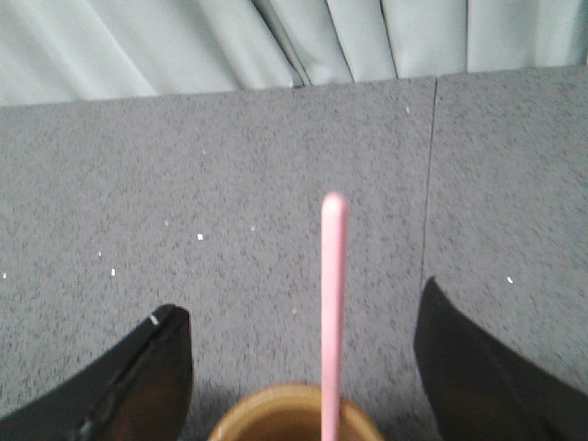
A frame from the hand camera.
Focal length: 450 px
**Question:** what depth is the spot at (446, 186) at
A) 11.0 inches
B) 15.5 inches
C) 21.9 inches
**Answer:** B)

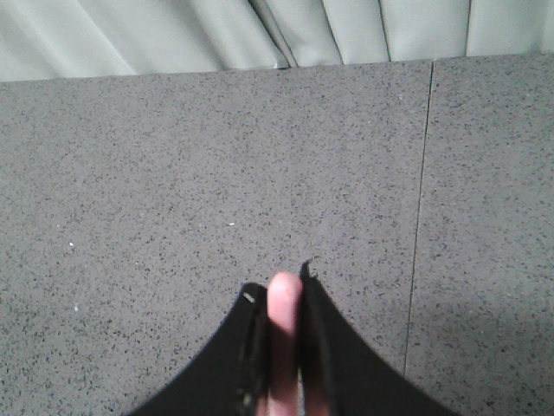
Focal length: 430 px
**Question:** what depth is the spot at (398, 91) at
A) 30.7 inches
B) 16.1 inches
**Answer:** B)

